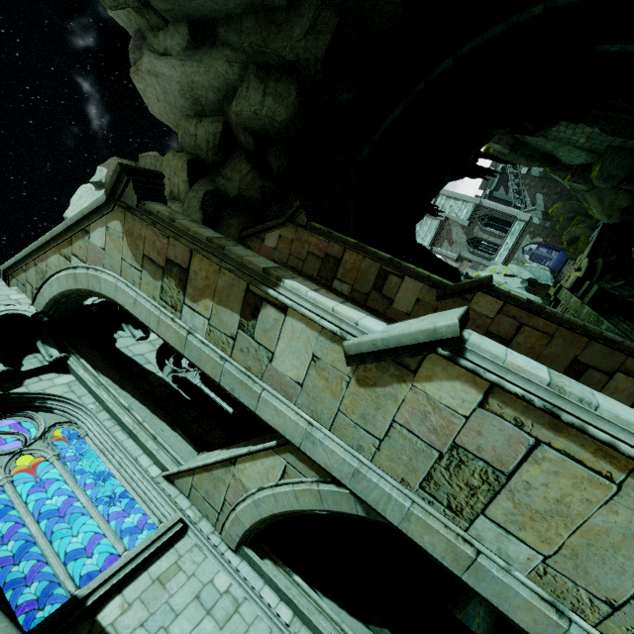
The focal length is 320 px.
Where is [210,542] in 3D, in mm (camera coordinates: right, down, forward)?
(-2115, 4477, 6297)

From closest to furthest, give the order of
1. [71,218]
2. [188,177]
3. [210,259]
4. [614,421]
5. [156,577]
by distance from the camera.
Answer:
[614,421]
[210,259]
[156,577]
[71,218]
[188,177]

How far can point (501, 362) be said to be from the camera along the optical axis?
3322 millimetres

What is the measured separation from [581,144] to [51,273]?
30.0 m

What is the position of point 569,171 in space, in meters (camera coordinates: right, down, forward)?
(20.79, -11.97, 26.14)

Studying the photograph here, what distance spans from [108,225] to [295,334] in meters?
4.90

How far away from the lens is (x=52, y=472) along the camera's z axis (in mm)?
11477

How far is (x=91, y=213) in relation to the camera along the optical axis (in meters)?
6.61

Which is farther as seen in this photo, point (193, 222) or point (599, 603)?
point (193, 222)

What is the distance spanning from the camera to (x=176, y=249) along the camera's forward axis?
217 inches

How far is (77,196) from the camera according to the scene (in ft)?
56.6

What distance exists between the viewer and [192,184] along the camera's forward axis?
12.6 metres

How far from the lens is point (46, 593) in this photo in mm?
5590

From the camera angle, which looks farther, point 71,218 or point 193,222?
point 71,218

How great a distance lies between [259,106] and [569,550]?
12.4 meters

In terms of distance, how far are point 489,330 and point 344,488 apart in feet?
20.0

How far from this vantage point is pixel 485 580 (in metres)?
3.65

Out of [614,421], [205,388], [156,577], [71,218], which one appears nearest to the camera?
[614,421]

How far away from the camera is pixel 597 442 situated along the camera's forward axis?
2.93 meters

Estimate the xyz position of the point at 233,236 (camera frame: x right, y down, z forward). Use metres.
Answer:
(-3.22, -3.11, 12.21)

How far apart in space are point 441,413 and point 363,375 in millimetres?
1004

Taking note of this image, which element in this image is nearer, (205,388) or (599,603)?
(599,603)

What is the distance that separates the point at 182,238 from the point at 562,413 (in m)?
5.59
